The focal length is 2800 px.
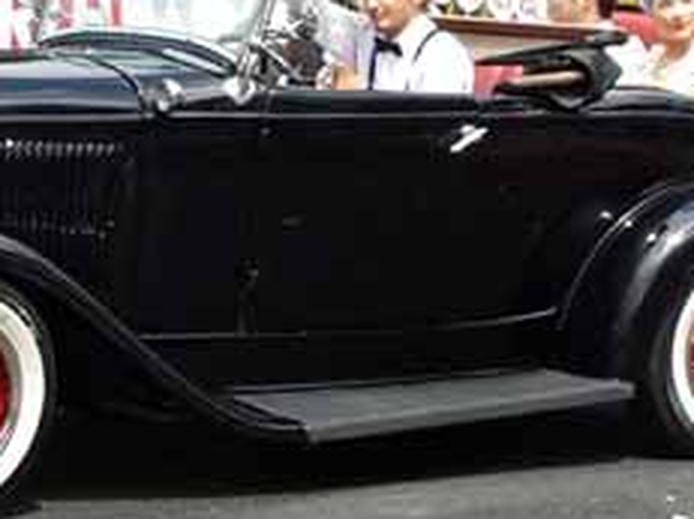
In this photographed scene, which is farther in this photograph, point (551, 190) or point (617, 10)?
point (617, 10)

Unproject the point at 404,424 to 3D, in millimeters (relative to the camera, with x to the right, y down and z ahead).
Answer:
(155, 450, 7629)

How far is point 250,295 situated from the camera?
303 inches

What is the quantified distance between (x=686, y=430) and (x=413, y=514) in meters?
1.13

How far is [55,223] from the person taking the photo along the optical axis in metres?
7.34

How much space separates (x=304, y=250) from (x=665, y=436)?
125cm

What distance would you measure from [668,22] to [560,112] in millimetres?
1029

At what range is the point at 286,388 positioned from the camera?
25.6ft

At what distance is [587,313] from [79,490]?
1.65 metres

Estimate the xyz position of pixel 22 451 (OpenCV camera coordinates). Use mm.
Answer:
(-828, 491, 7111)

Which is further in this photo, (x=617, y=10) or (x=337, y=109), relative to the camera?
(x=617, y=10)

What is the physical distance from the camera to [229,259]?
7650 millimetres

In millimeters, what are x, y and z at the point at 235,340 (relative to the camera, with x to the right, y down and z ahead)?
(-305, 223, 7688)

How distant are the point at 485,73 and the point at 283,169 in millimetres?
1275

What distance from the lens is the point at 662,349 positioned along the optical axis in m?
8.16

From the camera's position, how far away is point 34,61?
7653 mm

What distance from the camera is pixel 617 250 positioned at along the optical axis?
826 centimetres

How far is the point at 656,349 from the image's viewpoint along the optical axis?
8157mm

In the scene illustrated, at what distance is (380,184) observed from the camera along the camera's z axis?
785 centimetres

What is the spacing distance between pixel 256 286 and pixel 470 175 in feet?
2.46
